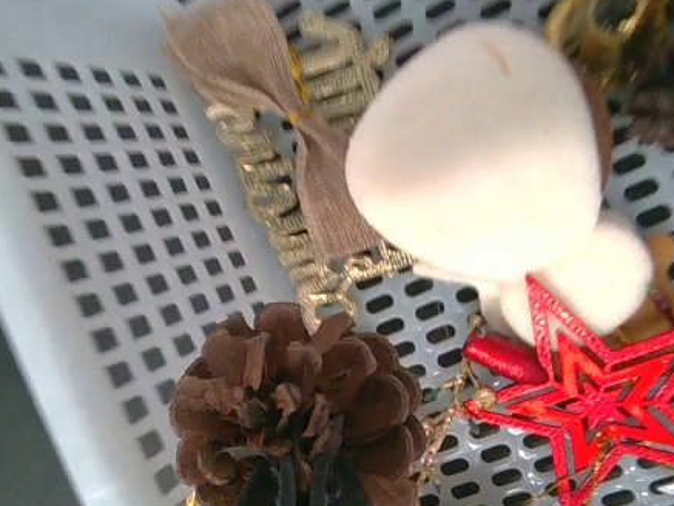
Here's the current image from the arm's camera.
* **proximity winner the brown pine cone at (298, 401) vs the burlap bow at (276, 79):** The brown pine cone
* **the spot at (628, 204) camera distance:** 207 millimeters
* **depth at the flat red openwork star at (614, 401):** 198 millimeters
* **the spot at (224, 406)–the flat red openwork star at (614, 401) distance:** 149 millimeters
